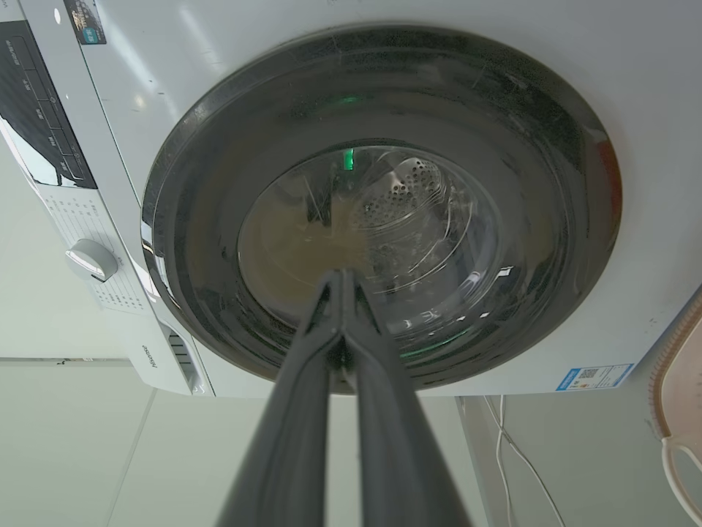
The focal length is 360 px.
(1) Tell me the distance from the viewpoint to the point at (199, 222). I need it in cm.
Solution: 35.2 centimeters.
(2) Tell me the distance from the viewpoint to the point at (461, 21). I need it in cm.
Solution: 28.5 centimeters.
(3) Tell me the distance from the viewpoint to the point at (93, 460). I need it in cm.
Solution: 109.7 centimeters.
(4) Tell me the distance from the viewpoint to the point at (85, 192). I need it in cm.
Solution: 38.3 centimeters.
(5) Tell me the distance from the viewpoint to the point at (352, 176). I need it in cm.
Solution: 37.6 centimeters.
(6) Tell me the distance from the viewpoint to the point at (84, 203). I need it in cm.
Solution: 39.0 centimeters.
